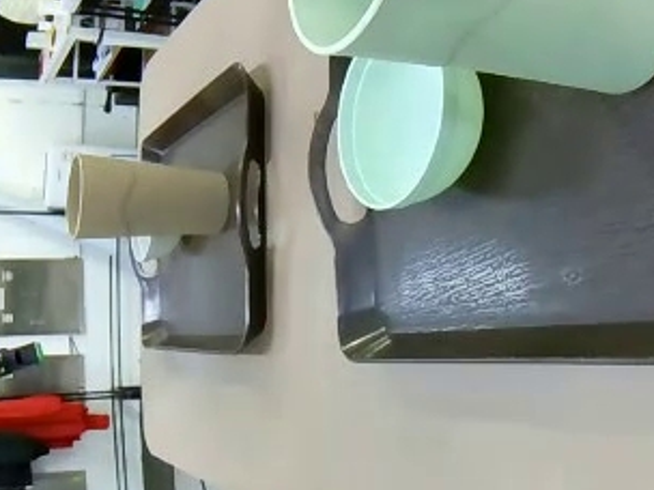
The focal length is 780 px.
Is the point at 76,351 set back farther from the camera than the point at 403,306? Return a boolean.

true

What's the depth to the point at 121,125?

434.4 centimetres

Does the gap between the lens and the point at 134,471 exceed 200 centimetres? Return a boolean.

true

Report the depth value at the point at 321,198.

57.5 centimetres

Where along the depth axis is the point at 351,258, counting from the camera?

56.0 centimetres

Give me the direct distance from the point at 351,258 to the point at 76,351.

395.6 centimetres

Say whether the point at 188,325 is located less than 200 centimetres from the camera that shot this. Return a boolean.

true

